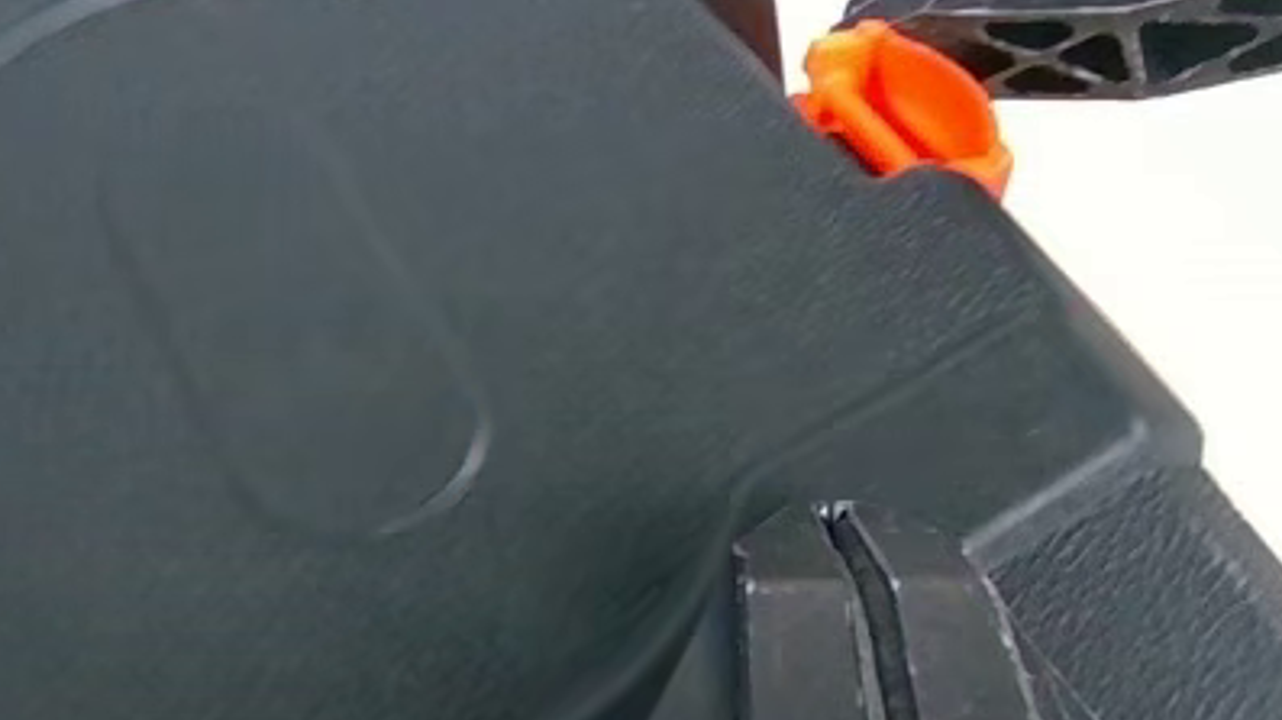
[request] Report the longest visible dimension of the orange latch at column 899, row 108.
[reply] 0.027m
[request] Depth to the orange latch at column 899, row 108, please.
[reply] 0.139m
